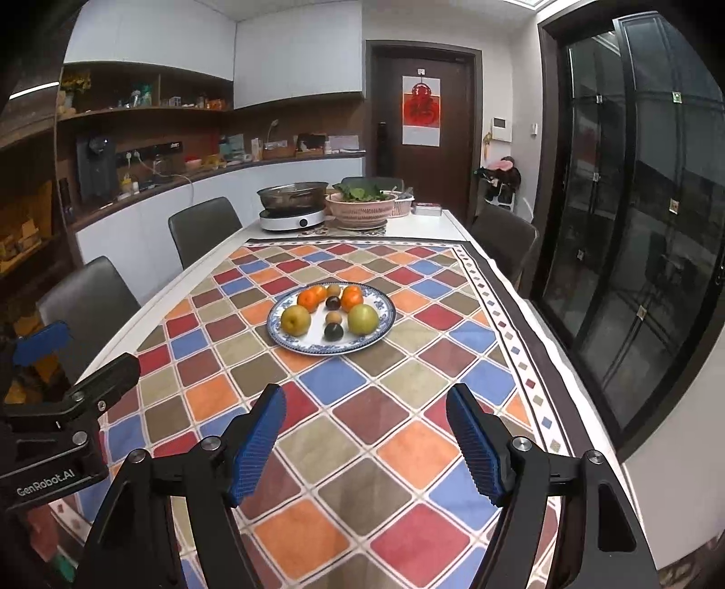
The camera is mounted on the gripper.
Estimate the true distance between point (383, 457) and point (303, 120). Around 239 cm.
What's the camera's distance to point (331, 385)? Around 35 cm.
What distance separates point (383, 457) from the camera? Around 26 cm.
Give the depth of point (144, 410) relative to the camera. Around 29 cm.
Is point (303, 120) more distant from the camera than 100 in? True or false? False.
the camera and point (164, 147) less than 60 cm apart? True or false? False.
